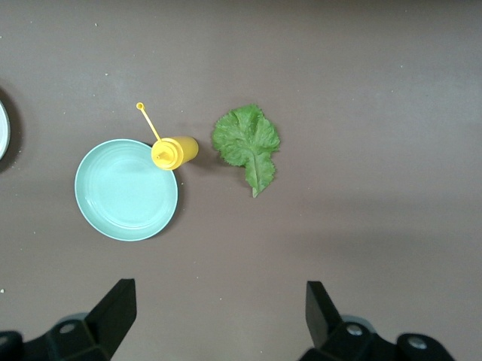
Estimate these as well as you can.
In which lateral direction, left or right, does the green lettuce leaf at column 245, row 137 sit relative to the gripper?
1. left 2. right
2
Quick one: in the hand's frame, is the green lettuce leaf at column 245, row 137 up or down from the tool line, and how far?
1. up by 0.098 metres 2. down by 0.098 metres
1
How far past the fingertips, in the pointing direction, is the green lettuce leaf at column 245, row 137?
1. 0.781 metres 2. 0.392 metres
2
